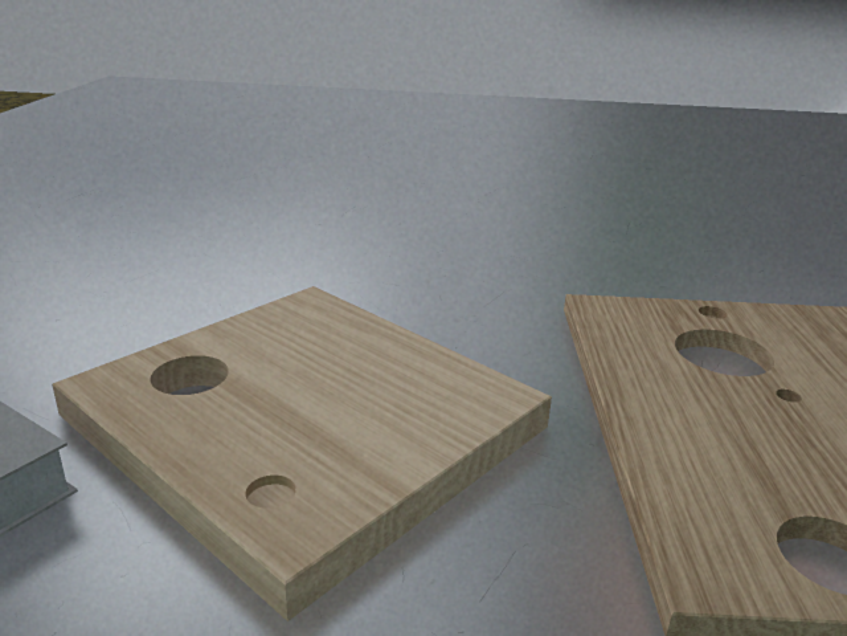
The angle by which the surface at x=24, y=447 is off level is 0 deg.
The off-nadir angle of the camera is 63 deg.
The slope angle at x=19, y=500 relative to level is 90 deg.
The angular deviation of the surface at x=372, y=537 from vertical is 0 deg.
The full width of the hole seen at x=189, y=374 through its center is 2.6 centimetres.
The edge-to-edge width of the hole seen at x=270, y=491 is 1.4 centimetres.
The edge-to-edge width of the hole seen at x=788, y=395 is 0.9 centimetres.
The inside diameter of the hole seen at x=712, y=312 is 1.2 centimetres.
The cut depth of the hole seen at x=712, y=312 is 0.5 centimetres.
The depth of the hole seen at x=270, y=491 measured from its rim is 0.3 centimetres.
